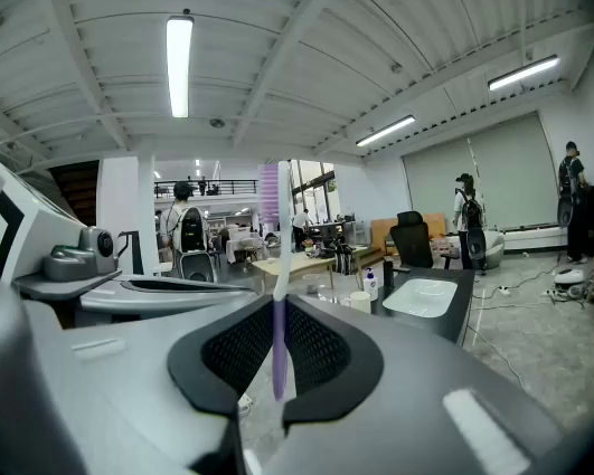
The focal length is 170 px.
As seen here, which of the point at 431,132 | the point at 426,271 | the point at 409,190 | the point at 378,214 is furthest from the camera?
the point at 378,214

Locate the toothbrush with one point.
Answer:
(280, 330)

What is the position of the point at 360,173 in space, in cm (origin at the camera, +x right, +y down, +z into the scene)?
(205.3, -198.3, 498.3)

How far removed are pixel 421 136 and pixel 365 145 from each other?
143.5cm

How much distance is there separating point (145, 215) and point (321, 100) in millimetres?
3230

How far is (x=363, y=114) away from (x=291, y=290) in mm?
3414

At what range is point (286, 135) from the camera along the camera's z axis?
9.776 feet

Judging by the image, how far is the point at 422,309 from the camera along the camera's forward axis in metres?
0.82

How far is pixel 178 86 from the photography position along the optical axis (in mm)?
976

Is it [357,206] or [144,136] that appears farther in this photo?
[357,206]

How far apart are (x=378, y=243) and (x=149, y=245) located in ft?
17.52

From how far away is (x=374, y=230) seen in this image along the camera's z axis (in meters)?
4.80

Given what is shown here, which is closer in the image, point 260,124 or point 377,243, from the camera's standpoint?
point 260,124

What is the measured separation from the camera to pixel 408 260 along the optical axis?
179.5cm

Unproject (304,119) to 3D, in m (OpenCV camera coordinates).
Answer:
(0.163, -2.005, 2.465)

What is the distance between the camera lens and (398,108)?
6.404 feet

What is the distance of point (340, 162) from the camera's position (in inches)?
168.83

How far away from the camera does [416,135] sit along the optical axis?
327.1 centimetres
